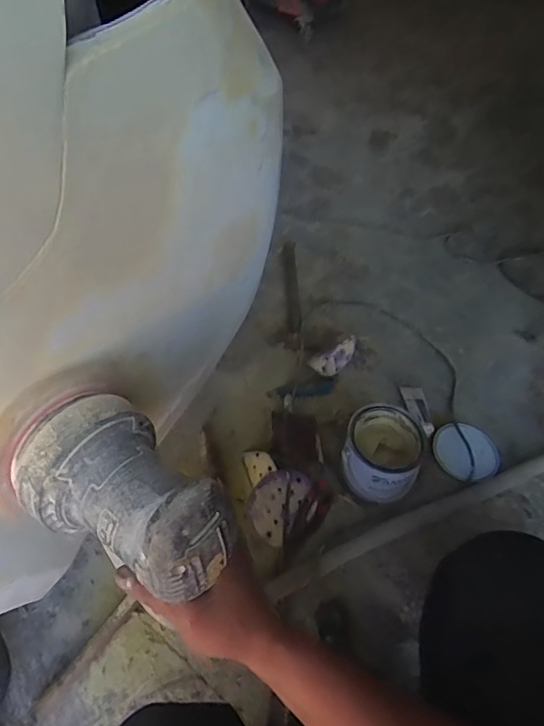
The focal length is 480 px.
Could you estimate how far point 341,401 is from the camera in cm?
111.2

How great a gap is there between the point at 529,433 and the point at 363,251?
78.4 cm

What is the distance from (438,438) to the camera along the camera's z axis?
3.312 feet

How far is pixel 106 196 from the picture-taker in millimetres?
332

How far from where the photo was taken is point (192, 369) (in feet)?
1.934

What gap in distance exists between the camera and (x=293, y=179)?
177.7 cm

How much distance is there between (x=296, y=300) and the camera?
1.307m

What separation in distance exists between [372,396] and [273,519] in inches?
15.18

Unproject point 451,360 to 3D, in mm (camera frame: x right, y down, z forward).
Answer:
(441, -7, 1179)

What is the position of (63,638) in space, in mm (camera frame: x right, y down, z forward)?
(-346, 456, 794)

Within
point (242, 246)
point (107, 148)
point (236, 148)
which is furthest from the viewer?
point (242, 246)

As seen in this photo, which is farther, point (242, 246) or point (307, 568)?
point (307, 568)

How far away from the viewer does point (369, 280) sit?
1.327m

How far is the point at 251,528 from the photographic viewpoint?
882mm

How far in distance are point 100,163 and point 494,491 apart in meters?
0.967

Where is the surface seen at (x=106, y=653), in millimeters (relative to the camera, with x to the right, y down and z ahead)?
(-267, 469, 774)

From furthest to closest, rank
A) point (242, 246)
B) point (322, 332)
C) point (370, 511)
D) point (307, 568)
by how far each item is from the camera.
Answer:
point (322, 332) > point (370, 511) > point (307, 568) > point (242, 246)

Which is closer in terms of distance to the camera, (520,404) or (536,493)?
(536,493)

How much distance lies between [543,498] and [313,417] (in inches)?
19.80

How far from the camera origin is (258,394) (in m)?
1.116

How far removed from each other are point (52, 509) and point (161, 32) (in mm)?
340

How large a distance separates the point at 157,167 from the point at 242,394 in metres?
0.786

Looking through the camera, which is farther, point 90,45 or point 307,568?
point 307,568
